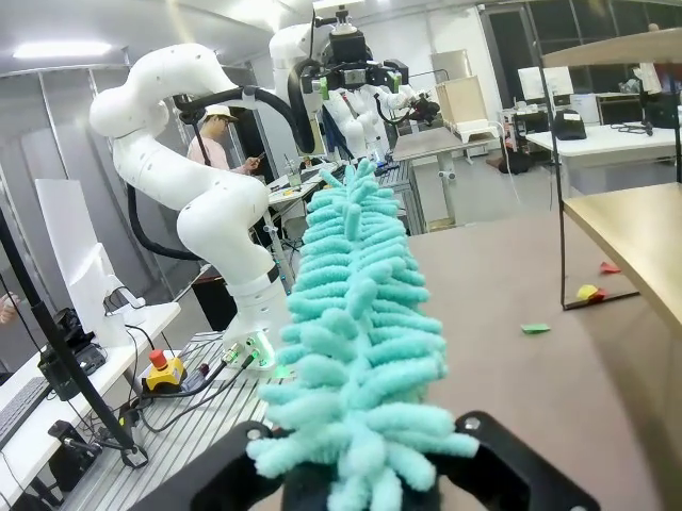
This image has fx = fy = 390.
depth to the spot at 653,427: 0.9 ft
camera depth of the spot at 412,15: 15.8 ft
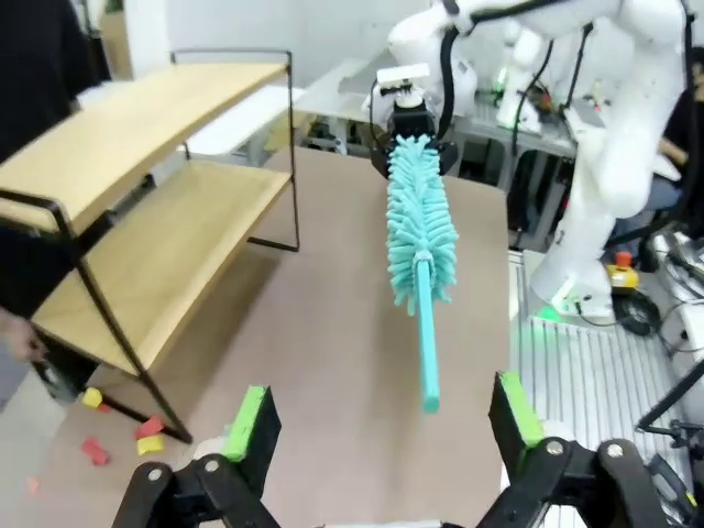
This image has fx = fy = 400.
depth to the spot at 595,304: 2.7 ft
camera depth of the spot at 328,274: 2.3 ft
